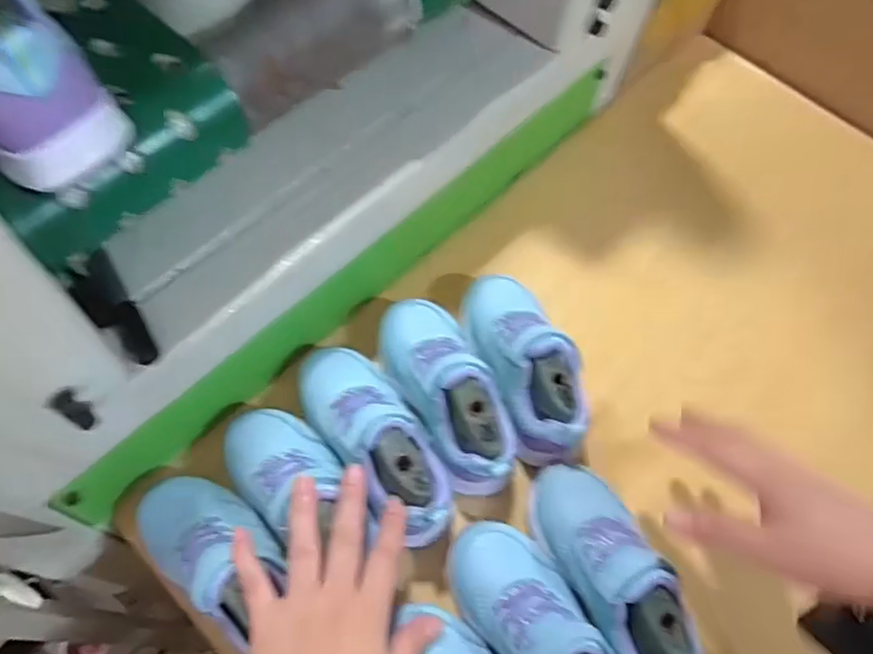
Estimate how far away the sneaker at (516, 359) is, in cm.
51.8
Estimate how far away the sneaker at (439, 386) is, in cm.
49.4
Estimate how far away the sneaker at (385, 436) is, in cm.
47.7
